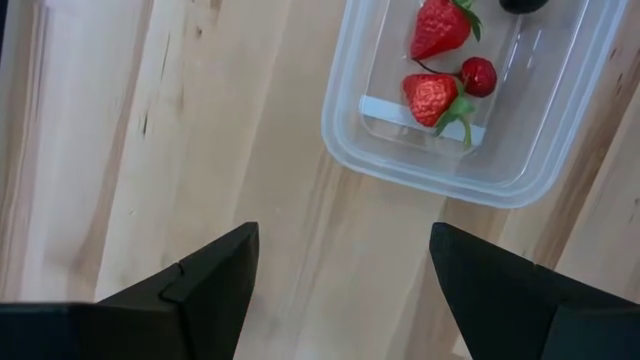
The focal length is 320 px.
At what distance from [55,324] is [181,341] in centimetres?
2.7

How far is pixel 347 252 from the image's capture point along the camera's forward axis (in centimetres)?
23.0

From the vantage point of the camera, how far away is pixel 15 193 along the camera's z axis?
0.764 feet

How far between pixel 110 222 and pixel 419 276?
0.227 metres

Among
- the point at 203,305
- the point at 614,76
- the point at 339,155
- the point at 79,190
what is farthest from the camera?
the point at 79,190

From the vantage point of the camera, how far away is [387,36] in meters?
0.206

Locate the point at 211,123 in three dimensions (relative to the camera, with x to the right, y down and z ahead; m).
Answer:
(-0.076, -0.041, 0.220)

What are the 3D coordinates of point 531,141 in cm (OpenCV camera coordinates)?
(11.5, -2.3, 17.7)

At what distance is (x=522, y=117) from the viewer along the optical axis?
0.205 m

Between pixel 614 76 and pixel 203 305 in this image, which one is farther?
pixel 614 76

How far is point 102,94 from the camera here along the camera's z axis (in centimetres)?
22.0

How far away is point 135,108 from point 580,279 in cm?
33.2

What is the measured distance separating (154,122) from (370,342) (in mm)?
221

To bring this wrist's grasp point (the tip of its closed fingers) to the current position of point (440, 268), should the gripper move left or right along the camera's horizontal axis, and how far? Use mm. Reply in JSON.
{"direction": "right", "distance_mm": 26}

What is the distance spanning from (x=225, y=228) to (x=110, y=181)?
0.089 meters

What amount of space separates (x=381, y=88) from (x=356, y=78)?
0.018 meters

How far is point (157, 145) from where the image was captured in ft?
0.735

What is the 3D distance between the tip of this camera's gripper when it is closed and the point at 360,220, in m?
0.118

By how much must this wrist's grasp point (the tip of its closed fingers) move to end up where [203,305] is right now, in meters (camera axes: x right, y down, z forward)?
(-0.034, 0.006, -0.044)

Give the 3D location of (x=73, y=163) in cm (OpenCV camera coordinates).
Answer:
(-17.7, -1.4, 22.8)

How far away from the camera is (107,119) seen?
0.223 meters

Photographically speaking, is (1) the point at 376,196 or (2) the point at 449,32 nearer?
(2) the point at 449,32

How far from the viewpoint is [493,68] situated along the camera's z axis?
7.64 inches

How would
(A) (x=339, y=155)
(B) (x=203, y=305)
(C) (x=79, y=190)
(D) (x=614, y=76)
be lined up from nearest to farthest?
(B) (x=203, y=305) → (A) (x=339, y=155) → (D) (x=614, y=76) → (C) (x=79, y=190)

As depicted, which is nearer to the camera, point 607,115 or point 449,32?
point 449,32

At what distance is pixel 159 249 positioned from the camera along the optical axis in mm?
235

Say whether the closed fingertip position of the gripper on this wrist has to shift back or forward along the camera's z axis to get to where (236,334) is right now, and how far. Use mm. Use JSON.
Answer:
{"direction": "back", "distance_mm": 24}
